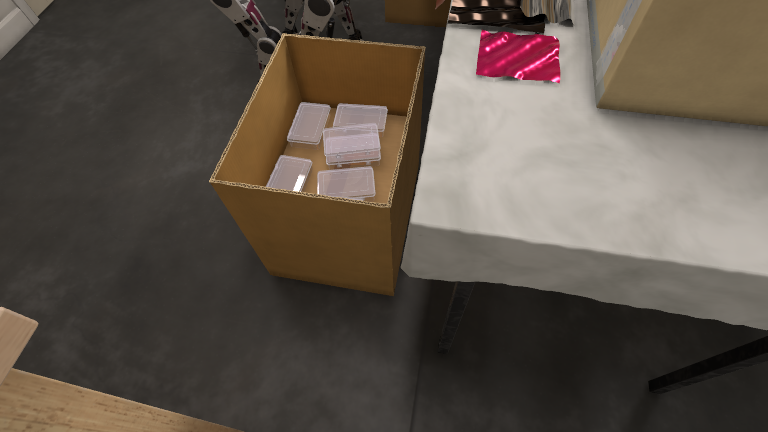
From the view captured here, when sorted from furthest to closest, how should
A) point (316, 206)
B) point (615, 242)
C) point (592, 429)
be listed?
point (592, 429), point (316, 206), point (615, 242)

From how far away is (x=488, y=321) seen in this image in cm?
126.2

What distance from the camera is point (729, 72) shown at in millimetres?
571

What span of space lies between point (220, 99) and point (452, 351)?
1380 millimetres

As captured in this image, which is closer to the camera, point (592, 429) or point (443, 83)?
point (443, 83)

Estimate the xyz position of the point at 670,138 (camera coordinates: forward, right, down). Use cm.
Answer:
(62.9, 42.5, -11.5)

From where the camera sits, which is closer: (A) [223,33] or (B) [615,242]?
(B) [615,242]

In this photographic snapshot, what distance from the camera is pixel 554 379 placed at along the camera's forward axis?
46.12 inches

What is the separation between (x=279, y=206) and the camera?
96.4 cm

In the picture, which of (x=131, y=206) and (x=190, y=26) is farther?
(x=190, y=26)

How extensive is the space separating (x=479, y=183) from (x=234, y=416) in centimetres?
97.3

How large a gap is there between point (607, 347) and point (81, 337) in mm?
1554

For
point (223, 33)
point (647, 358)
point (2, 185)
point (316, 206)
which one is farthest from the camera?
point (223, 33)

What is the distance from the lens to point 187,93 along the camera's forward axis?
5.979 feet

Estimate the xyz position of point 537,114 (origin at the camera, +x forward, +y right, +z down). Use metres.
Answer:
(0.664, 0.241, -0.159)

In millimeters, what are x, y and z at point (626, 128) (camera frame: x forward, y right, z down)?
(642, 368, -133)

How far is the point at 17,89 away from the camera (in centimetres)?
187.4

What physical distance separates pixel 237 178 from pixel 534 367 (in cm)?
94.9

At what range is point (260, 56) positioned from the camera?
1.603 metres

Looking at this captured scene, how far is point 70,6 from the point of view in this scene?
7.201ft

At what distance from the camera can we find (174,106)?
1.784 m

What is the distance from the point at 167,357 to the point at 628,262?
122.8 cm

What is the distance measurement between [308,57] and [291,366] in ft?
2.938
